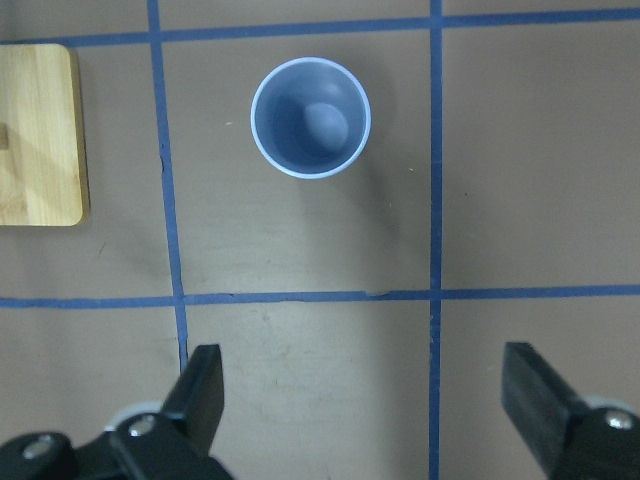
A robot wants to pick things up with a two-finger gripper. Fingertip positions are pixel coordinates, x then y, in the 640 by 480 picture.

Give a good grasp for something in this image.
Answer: [[248, 126], [344, 57]]

